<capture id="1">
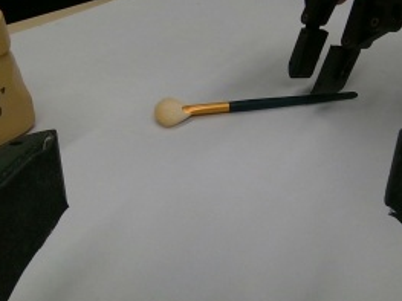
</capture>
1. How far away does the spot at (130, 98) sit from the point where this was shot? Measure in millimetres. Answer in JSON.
{"answer_mm": 273}
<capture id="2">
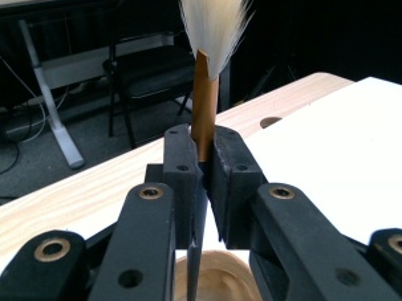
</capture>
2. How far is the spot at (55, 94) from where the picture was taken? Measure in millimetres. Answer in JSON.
{"answer_mm": 1675}
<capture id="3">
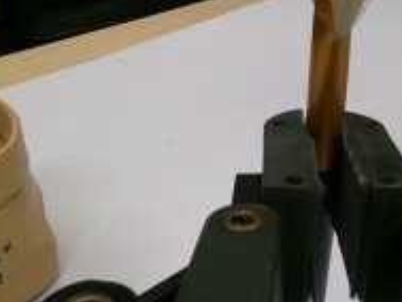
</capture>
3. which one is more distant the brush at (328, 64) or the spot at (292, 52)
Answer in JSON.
{"answer": "spot at (292, 52)"}
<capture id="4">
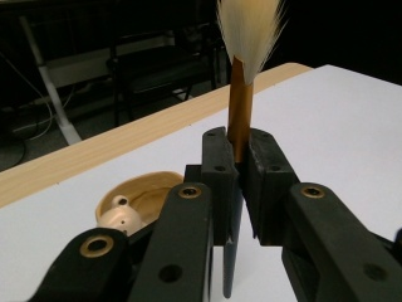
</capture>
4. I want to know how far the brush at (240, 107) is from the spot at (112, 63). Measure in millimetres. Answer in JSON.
{"answer_mm": 1105}
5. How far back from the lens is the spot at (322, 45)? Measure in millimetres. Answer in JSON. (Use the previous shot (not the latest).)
{"answer_mm": 89}
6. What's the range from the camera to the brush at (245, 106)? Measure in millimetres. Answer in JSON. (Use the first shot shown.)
{"answer_mm": 256}
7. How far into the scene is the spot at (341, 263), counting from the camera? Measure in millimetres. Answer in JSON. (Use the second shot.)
{"answer_mm": 54}
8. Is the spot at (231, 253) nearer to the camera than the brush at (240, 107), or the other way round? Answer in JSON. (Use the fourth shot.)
{"answer": "brush at (240, 107)"}
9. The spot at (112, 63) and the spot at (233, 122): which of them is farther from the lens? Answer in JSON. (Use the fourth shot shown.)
{"answer": "spot at (112, 63)"}
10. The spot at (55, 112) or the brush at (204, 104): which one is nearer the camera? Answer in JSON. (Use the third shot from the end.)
{"answer": "brush at (204, 104)"}
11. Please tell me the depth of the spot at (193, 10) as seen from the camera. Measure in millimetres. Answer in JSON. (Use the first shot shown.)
{"answer_mm": 459}
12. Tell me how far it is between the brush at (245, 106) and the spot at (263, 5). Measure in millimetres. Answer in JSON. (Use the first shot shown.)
{"answer_mm": 295}
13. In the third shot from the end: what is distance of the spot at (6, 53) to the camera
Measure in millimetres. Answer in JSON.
{"answer_mm": 1492}
